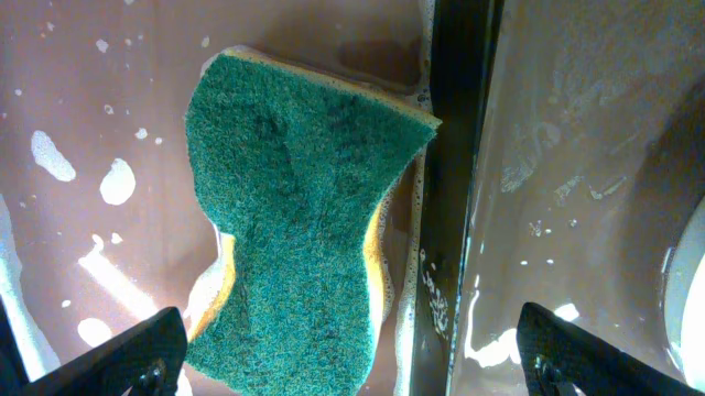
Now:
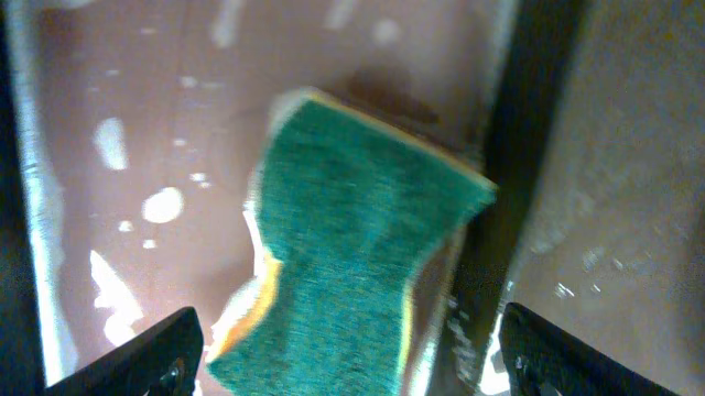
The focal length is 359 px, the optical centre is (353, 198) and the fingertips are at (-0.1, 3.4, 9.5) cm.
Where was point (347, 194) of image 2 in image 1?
[283, 152]
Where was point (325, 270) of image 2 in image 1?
[276, 237]
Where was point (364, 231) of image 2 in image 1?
[308, 190]
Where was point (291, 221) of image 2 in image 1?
[229, 190]
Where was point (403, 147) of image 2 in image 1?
[333, 94]
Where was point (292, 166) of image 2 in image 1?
[219, 130]
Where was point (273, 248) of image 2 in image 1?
[218, 221]
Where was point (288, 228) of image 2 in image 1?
[227, 197]
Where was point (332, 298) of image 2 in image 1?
[289, 266]
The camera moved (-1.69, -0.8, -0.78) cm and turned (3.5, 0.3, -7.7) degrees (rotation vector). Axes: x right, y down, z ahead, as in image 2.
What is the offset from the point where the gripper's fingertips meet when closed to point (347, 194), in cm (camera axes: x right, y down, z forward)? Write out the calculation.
Match in image 1: (283, 152)
Lens distortion: small
Without the rotation = (283, 152) rotated by (-3.5, -0.3, 7.7) degrees = (287, 165)
Parallax in x = 287 - 347 = -60 px
Pixels from centre = 287 - 353 = -66 px
Depth = (focal length * move right - pixels from centre * move ahead) / parallax = (359 * (-1.69) - (-66) * (-0.78)) / (-60) = (-606.71 - 51.48) / (-60) = -658.19 / (-60) = 11.0 cm
Right of the camera = (x - centre x) * depth / focal length = (347 - 353) * 11.0 / 359 = -0.2 cm
Down from the camera = (y - centre y) * depth / focal length = (194 - 198) * 11.0 / 359 = -0.1 cm
Offset = (right, down, depth) - fingertips = (-0.2, -0.1, 11.0) - (-0.1, 3.4, 9.5) = (-0.1, -3.5, 1.5) cm
Would the fingertips close on that exact spot? no
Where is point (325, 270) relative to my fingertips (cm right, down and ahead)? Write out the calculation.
Match in image 1: (276, 237)
Lens distortion: small
Without the rotation = (276, 237) rotated by (-3.5, -0.3, 7.7) degrees = (267, 248)
Parallax in x = 267 - 325 = -58 px
Pixels from centre = 267 - 353 = -86 px
Depth = (focal length * move right - pixels from centre * move ahead) / parallax = (359 * (-1.69) - (-86) * (-0.78)) / (-58) = (-606.71 - 67.08) / (-58) = -673.79 / (-58) = 11.6 cm
Right of the camera = (x - centre x) * depth / focal length = (325 - 353) * 11.6 / 359 = -0.9 cm
Down from the camera = (y - centre y) * depth / focal length = (270 - 198) * 11.6 / 359 = 2.3 cm
Offset = (right, down, depth) - fingertips = (-0.9, 2.3, 11.6) - (-0.1, 3.4, 9.5) = (-0.8, -1.1, 2.1) cm
Would the fingertips close on that exact spot? no
